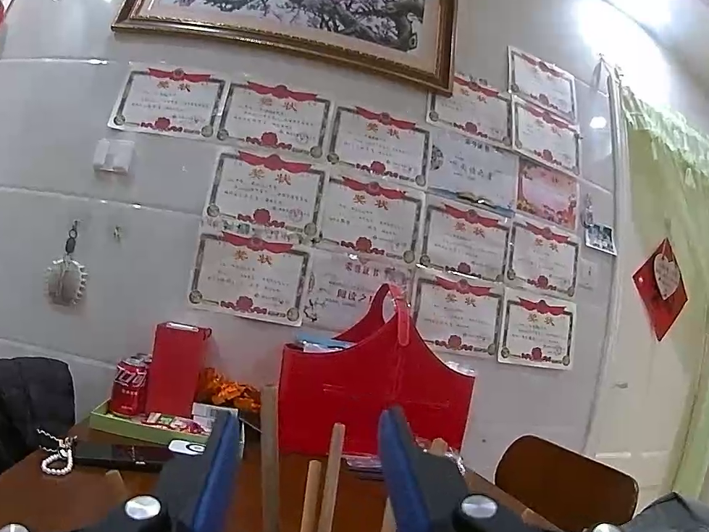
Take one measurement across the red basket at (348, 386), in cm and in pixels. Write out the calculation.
True span ≈ 35.0 cm
Edge pixels: (280, 370), (450, 368)
Span in pixels = √((450 - 280)² + (370 - 368)²) = 170 px
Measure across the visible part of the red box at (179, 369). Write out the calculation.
True span ≈ 10.0 cm
Edge pixels: (150, 365), (198, 373)
Span in pixels = √((198 - 150)² + (373 - 365)²) = 49 px
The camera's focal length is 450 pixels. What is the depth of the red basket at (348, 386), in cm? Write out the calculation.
Distance from the camera = focal length × true span / span in pixels = 450 × 35.0 / 170 = 92.6 cm
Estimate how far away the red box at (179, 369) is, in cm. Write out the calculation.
Distance from the camera = focal length × true span / span in pixels = 450 × 10.0 / 49 = 91.8 cm
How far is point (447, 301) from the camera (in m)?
1.100
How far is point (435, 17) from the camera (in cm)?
108.7
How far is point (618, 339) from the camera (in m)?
1.248
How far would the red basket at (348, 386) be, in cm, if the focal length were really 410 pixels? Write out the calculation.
Distance from the camera = focal length × true span / span in pixels = 410 × 35.0 / 170 = 84.4 cm
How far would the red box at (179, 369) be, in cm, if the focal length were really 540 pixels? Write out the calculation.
Distance from the camera = focal length × true span / span in pixels = 540 × 10.0 / 49 = 110.2 cm
